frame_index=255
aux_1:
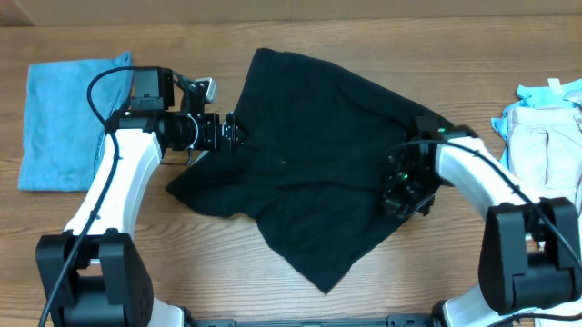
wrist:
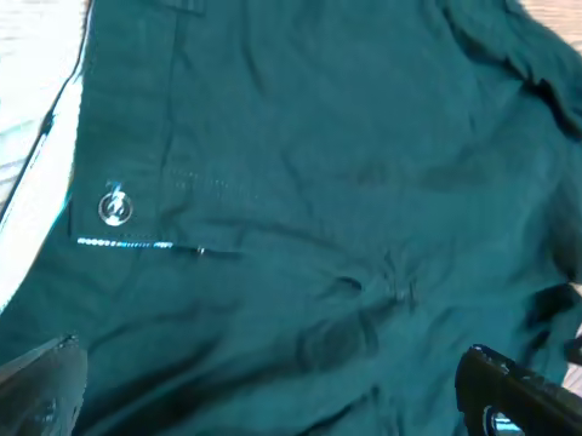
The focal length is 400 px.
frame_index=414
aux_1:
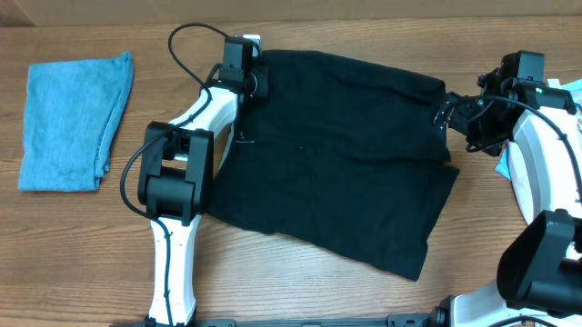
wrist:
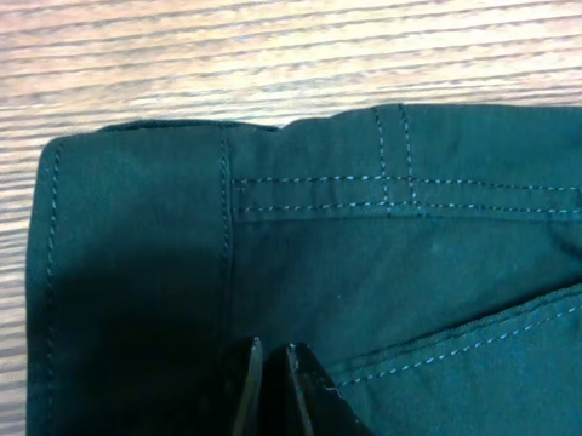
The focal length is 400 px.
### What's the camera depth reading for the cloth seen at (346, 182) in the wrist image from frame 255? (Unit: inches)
~10.8 inches

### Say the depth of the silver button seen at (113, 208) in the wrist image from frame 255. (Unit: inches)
~7.7 inches

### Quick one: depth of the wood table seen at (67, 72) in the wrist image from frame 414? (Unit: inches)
~4.8 inches

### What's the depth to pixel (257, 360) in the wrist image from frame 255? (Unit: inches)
~9.0 inches

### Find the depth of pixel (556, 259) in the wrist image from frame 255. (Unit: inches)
~15.8 inches

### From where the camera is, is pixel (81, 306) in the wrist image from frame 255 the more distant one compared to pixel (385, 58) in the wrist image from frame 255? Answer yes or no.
no

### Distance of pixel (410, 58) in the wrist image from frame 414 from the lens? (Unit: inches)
~5.7 inches

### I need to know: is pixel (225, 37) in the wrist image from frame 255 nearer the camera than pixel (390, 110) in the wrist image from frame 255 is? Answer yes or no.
yes

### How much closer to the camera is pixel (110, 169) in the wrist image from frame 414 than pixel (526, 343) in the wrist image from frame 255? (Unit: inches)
10.1 inches

